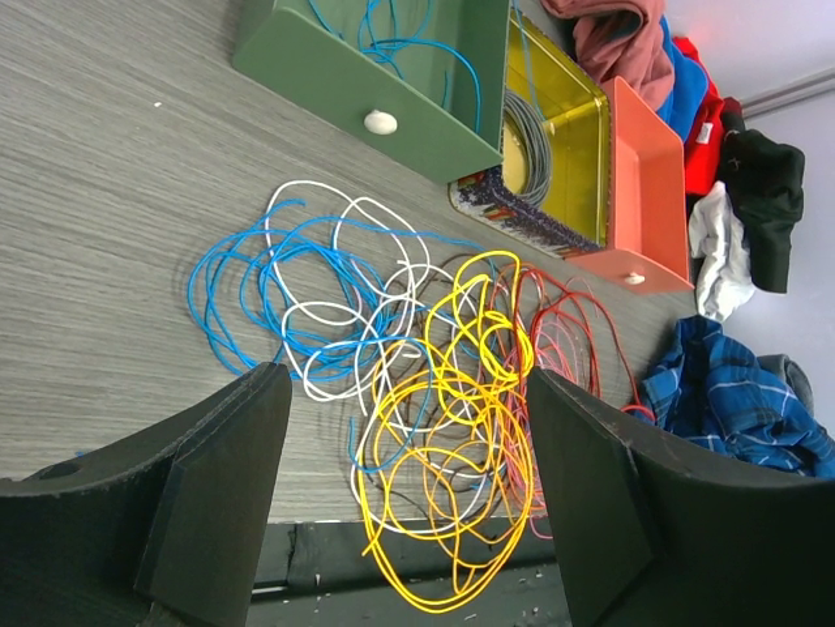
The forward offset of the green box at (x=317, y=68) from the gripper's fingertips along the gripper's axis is 22 centimeters.
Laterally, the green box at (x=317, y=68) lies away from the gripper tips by 5 centimeters to the left.
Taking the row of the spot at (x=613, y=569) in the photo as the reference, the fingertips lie above it.
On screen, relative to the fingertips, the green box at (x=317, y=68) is higher.
